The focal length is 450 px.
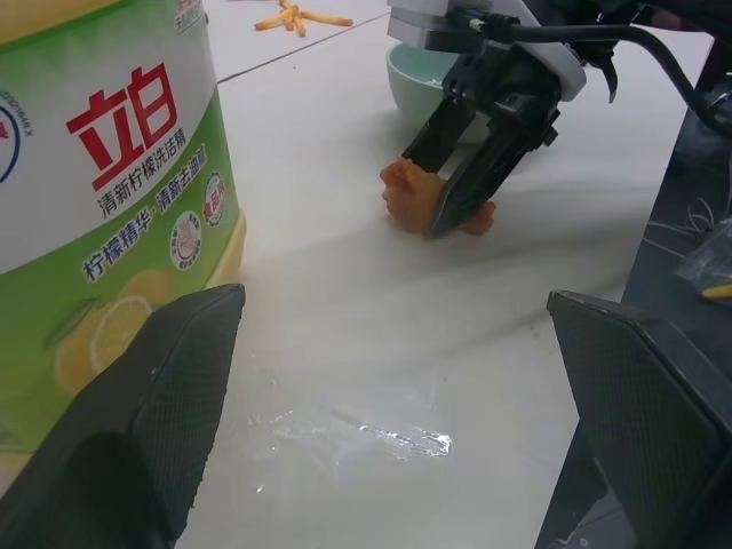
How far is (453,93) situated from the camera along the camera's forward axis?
0.790 feet

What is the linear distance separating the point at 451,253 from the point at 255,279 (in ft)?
0.386

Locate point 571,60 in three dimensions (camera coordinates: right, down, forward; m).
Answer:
(0.096, -0.101, 0.207)

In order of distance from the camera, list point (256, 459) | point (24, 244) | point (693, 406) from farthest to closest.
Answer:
point (256, 459), point (24, 244), point (693, 406)

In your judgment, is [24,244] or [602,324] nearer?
[602,324]

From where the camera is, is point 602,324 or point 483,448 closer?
point 602,324

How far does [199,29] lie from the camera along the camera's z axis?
0.475ft

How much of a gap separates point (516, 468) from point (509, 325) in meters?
0.077

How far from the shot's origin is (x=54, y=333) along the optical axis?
0.117 metres

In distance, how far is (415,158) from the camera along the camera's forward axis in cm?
27.8

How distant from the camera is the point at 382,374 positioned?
22.5cm

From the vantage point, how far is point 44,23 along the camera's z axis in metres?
0.091

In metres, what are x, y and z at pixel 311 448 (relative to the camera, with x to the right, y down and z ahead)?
(-0.024, 0.076, 0.199)

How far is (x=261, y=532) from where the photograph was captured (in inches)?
6.87

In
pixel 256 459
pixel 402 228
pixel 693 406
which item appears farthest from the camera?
pixel 402 228

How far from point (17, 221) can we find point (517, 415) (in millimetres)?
201

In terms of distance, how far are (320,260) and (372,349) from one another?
7.0cm

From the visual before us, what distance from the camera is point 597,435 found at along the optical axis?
81 mm

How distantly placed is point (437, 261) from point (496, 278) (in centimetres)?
3.6

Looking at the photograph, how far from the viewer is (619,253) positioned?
0.287 metres

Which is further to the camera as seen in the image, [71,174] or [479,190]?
[479,190]

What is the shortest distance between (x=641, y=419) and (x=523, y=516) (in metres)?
0.138

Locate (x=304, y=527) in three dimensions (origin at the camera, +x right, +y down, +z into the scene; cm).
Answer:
(-2.4, 9.9, 17.6)
